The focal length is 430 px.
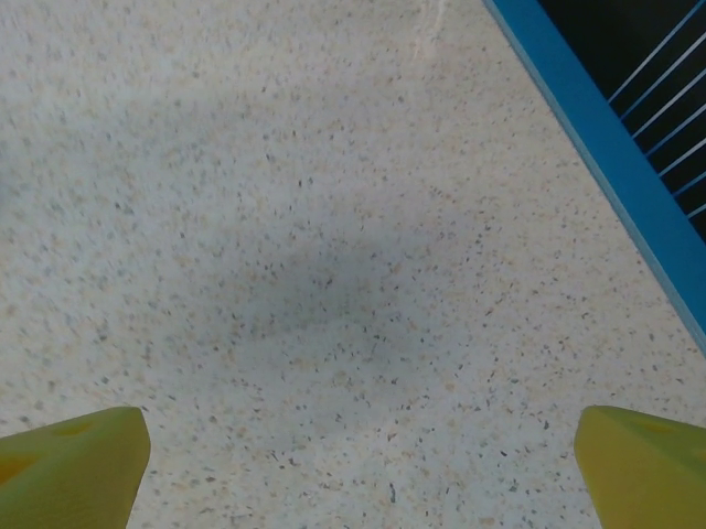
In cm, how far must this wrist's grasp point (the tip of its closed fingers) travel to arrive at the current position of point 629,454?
5.1

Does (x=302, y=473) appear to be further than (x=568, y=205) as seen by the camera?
No

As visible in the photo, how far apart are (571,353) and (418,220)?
4.47 inches

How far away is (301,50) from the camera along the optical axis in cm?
30.3

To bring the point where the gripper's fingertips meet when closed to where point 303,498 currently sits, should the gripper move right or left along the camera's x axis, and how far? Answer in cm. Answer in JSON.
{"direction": "left", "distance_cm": 2.3}

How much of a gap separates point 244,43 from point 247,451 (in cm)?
26.1

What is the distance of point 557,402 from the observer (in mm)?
225

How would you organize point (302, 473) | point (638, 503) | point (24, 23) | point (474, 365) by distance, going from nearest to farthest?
point (638, 503) → point (302, 473) → point (474, 365) → point (24, 23)

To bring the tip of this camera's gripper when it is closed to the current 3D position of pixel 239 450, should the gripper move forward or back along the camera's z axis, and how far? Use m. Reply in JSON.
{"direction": "forward", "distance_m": 0.098}

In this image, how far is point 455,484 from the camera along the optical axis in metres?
0.200

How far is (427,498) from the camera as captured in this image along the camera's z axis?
19.5cm

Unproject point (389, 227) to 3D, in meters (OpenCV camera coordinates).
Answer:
(0.021, -0.024, 0.253)

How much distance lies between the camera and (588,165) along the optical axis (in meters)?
0.305

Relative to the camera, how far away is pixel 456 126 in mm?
297

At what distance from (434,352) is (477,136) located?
15.8 centimetres

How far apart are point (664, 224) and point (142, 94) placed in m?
0.354

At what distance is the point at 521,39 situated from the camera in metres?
0.354

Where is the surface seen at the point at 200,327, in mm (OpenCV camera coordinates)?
(-75, 29, 210)

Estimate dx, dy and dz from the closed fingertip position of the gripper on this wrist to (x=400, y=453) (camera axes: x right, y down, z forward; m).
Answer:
(0.020, 0.052, 0.108)

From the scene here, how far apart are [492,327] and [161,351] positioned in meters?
0.170

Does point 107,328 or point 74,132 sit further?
point 74,132

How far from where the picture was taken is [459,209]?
0.267 m

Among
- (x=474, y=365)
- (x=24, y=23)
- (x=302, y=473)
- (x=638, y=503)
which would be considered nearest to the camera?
(x=638, y=503)

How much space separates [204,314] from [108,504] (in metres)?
0.137

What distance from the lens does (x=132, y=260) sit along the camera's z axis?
8.62 inches

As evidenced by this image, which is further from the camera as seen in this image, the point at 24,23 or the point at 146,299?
the point at 24,23

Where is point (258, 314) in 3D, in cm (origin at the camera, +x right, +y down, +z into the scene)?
(-4.8, 2.3, 21.8)
